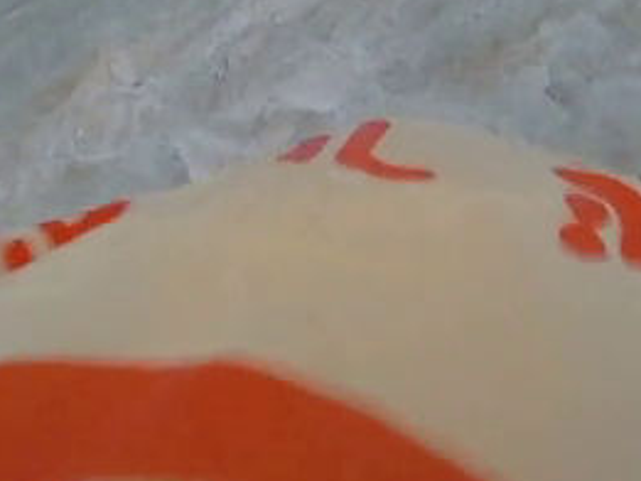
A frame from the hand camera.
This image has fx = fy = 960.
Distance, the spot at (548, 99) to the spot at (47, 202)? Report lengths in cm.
18.5
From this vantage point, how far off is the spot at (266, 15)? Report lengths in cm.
38.2
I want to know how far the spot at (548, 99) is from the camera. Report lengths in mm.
326
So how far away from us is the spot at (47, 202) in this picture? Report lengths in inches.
14.1
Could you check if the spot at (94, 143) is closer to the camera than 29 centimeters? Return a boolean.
False
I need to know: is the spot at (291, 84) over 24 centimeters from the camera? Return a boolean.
True
